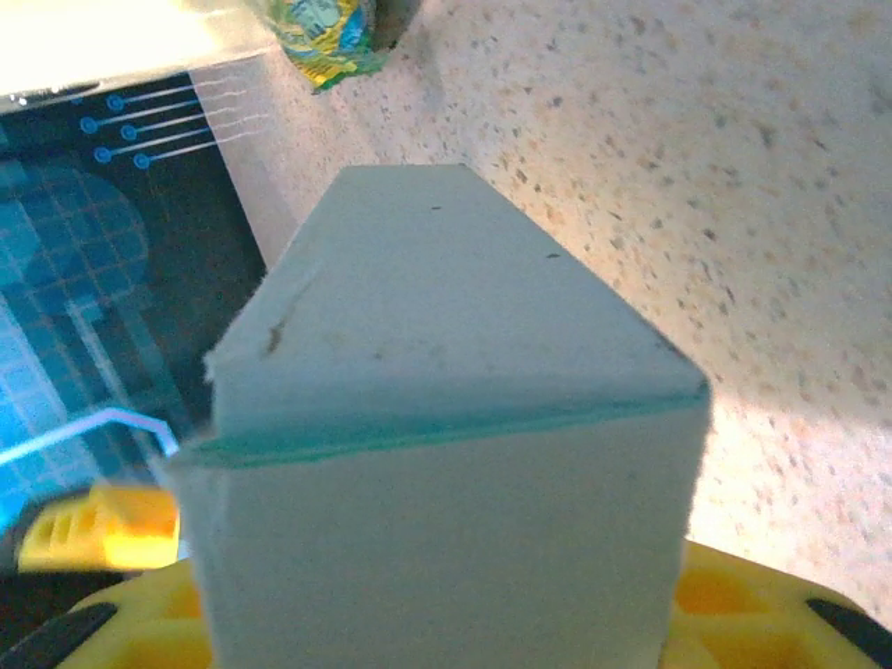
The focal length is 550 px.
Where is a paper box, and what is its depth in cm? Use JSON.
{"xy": [448, 477], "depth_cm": 4.6}
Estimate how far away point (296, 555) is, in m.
0.048
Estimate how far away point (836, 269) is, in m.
0.095
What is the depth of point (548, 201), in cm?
15.7
